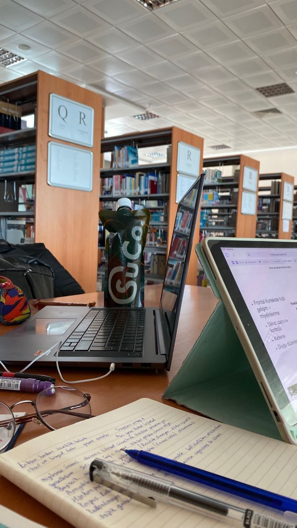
So how far away from us is the laptop keyboard at pixel (107, 335) in this picture (cm)?
Answer: The camera is 69.2 cm from the laptop keyboard at pixel (107, 335).
So how far away from us is the green tablet case at pixel (222, 375) in this picture (cm)?
Answer: The camera is 55.9 cm from the green tablet case at pixel (222, 375).
So how far away from us is the eyeglass lens at pixel (62, 407) in this picture (cm)?
Answer: The camera is 49.9 cm from the eyeglass lens at pixel (62, 407).
So how far away from us is the surface at (286, 400) in this picture (cm)?
Answer: The camera is 45.1 cm from the surface at (286, 400).
